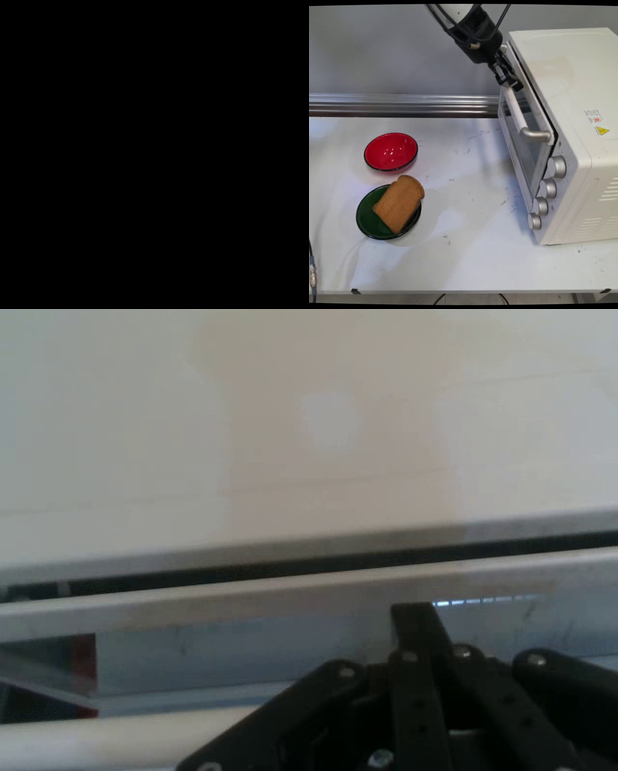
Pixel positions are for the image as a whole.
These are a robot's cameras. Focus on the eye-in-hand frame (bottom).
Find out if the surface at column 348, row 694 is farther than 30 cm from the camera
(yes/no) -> No.
